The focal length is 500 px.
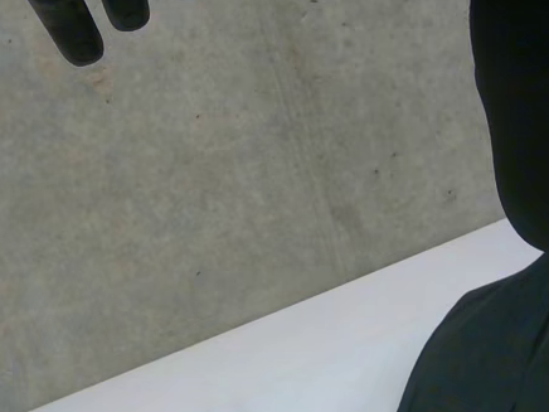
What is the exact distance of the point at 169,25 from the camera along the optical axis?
26.15 inches

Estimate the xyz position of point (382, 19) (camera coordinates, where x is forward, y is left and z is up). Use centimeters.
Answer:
(73.0, -16.3, 28.3)

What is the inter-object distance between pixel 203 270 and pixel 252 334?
0.382 feet

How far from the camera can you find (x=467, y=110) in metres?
0.789

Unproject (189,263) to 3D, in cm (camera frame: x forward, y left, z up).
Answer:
(72.9, 12.4, -8.4)

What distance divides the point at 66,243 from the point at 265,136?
0.316 meters

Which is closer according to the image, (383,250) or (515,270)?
(515,270)

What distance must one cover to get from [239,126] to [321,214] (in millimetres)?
185

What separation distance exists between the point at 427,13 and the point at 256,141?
0.334 metres

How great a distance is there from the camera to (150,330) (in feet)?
2.407

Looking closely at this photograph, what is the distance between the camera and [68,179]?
2.201 feet

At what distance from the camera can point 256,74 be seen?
703mm

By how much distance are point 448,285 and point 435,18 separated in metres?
0.406

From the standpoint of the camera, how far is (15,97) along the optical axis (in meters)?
0.638

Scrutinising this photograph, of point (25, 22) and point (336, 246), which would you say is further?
point (336, 246)

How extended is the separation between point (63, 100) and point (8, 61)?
3.26 inches

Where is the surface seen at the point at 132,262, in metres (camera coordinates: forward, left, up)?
(0.710, 0.201, -0.080)

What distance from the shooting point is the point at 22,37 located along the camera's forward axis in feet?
2.057

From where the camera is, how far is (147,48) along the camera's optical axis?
66.3 cm

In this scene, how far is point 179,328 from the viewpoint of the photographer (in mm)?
743
